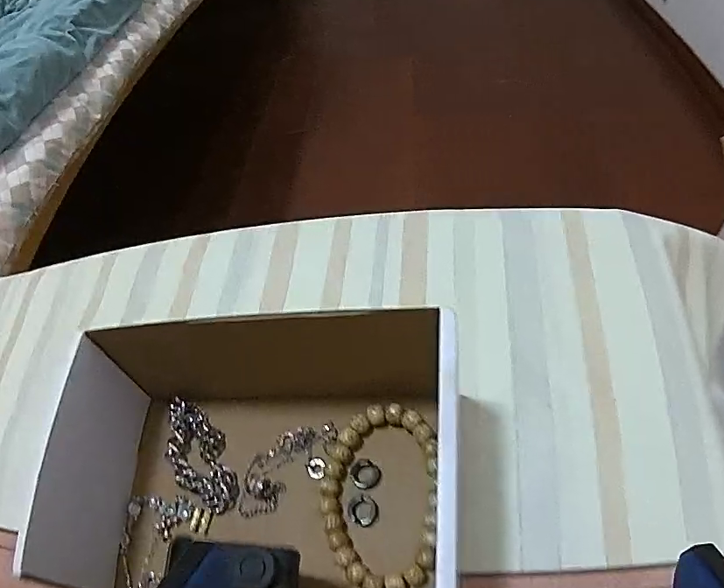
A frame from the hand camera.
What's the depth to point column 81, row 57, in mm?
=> About 683 millimetres from the camera.
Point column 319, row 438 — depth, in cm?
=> I'd say 25.7 centimetres.
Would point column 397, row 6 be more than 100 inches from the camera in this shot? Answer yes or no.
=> No.
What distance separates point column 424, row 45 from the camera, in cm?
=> Point column 424, row 45 sits about 142.6 centimetres away.
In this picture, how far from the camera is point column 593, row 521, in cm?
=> 20.6 centimetres from the camera.
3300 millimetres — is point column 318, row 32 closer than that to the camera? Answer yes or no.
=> Yes.
